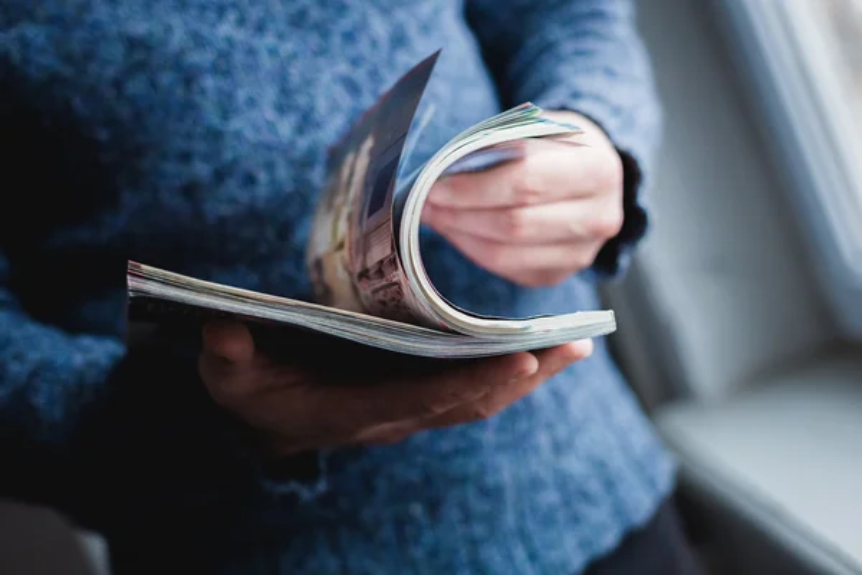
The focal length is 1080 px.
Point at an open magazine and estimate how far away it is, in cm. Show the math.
Pixel: (382, 247)
Edges: (132, 316), (576, 131)
Apparent size = √((576 - 132)² + (316 - 131)²) = 481 px
Real size ≈ 21.5 cm
Depth = focal length × real size / apparent size = 1080 × 21.5 / 481 = 48.3 cm
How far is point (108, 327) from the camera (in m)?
0.672
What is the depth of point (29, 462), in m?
0.620
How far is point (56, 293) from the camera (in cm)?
68.2
